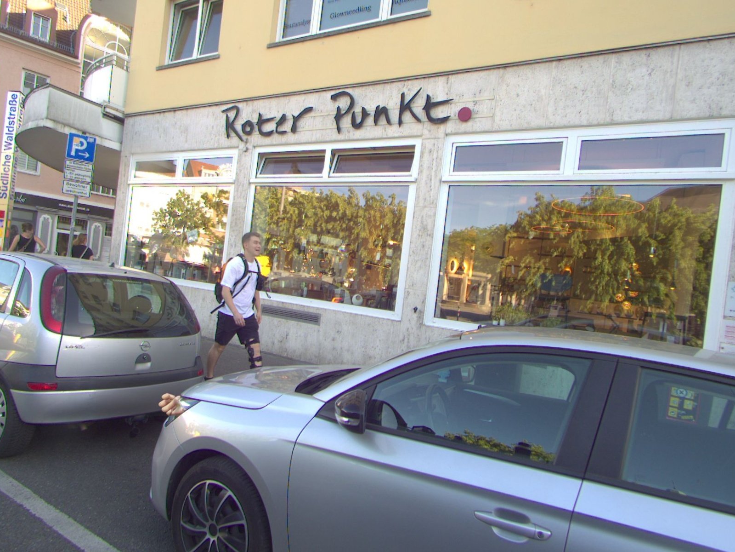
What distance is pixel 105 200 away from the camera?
82.3 ft

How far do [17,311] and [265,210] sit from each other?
5.51 meters

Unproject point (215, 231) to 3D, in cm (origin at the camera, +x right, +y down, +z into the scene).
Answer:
(-536, -150, 1578)

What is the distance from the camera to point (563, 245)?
15975 mm

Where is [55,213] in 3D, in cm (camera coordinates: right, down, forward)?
(-1673, -324, 2353)

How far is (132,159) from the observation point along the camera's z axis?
9.89 m

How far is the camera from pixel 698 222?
25.9 feet

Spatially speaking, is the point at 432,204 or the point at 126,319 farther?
the point at 432,204

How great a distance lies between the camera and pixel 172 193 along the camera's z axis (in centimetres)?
1095

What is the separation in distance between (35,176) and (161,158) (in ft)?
62.1

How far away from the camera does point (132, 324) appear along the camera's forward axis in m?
3.49

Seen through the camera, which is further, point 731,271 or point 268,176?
point 268,176

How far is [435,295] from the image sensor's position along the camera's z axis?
6.47 m

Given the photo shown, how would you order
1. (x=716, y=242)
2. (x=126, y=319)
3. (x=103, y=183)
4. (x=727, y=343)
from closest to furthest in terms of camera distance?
(x=126, y=319) → (x=727, y=343) → (x=716, y=242) → (x=103, y=183)

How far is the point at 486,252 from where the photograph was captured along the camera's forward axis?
454 inches

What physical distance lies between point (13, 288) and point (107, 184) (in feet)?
45.4

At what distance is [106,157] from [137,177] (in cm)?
150

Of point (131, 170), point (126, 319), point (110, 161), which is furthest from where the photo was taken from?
point (110, 161)

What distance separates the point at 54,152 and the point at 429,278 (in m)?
10.3

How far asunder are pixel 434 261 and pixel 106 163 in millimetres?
9591

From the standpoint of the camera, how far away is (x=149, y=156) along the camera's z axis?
960cm

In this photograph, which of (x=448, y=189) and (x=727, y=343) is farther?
(x=448, y=189)

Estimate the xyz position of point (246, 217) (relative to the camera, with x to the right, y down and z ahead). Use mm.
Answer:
(-2207, -1013, 8158)
